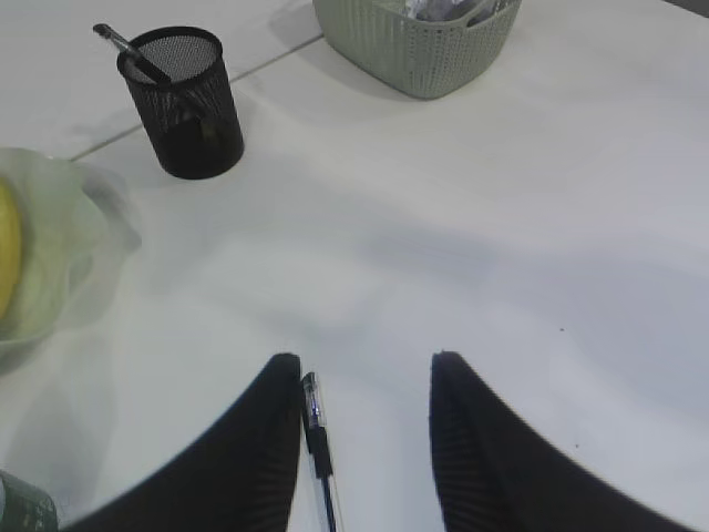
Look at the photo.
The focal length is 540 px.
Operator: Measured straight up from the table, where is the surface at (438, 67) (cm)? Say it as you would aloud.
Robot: Four centimetres.
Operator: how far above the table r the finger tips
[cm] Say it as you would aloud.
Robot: Twenty-four centimetres.
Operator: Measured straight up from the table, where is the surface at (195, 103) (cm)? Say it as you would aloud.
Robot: Eight centimetres.
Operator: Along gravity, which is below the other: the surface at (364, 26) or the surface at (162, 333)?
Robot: The surface at (162, 333).
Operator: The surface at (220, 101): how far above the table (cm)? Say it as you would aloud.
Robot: Seven centimetres.
